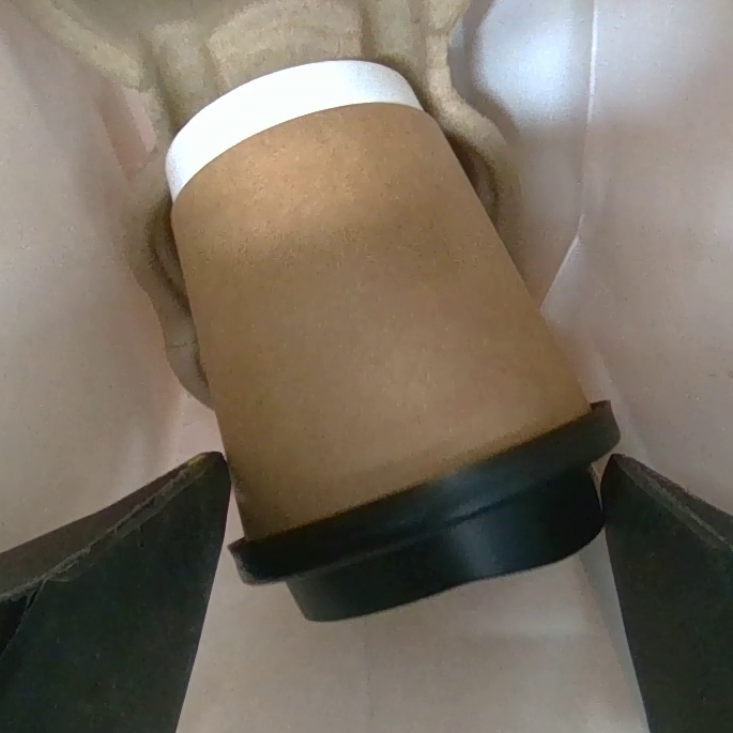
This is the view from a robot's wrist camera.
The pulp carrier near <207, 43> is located 4.2 inches from the end effector's fingertips.
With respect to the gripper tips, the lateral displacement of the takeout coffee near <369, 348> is 0.3 inches to the left.
